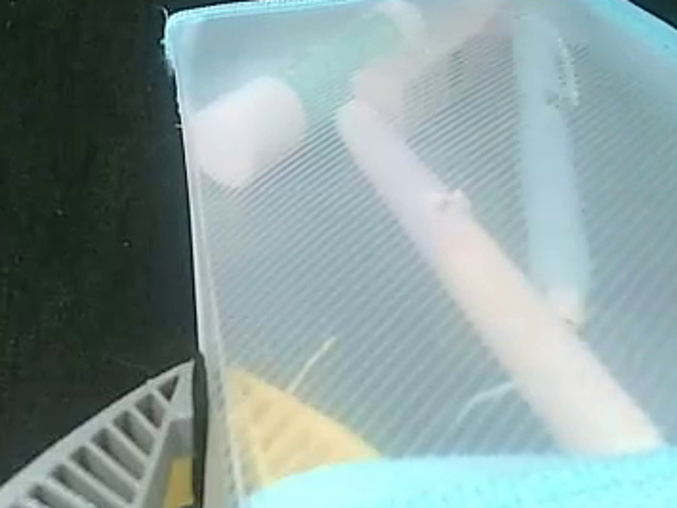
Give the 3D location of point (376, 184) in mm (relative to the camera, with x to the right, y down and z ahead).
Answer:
(11, -21, 258)

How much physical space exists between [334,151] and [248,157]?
0.084 ft

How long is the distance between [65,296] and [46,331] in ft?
0.042

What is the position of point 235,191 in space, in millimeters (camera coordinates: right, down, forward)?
(-30, -18, 255)

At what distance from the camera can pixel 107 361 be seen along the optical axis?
0.903 feet

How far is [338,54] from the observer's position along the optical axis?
267 millimetres

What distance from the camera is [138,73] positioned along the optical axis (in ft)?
0.908

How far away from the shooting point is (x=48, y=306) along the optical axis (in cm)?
27.5

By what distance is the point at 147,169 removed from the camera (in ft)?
0.907

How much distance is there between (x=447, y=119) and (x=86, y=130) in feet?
0.375

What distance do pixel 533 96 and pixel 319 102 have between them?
0.210 feet

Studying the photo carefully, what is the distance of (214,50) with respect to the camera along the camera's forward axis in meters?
0.274

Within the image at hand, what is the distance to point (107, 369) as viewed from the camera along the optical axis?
275 mm

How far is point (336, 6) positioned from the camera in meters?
0.276

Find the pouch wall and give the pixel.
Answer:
(523,243)
